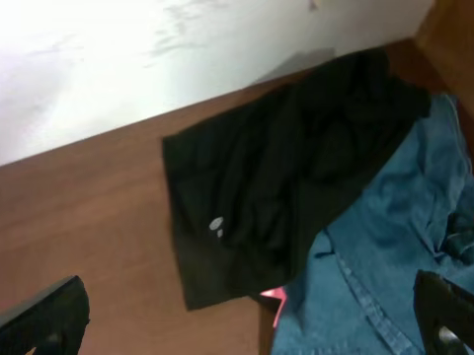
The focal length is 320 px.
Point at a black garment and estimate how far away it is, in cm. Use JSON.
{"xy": [272, 166], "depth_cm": 39.3}
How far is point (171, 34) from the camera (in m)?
0.417
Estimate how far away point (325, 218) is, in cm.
36.6
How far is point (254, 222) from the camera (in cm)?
39.0
